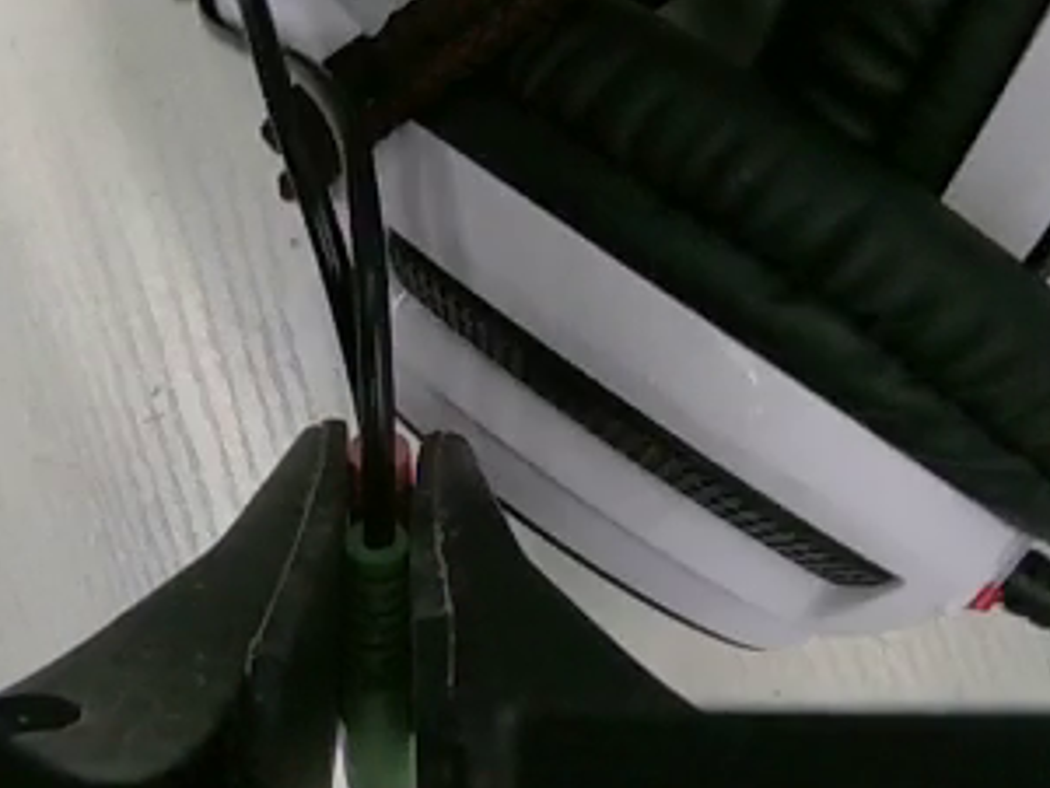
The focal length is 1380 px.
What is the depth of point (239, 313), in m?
0.23
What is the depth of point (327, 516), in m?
0.12
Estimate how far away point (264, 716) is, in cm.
8.7
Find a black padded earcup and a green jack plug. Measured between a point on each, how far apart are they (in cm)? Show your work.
Black padded earcup: pixel (743, 208), depth ≈ 13.0 cm
Green jack plug: pixel (379, 593), depth ≈ 12.2 cm
Gap in the image plane ≈ 4.9 cm
Depth gap = 13.0 - 12.2 = 0.8 cm
Total distance = √(gap in the image plane² + depth gap²) = √(4.9² + 0.8²) = 5.0 cm
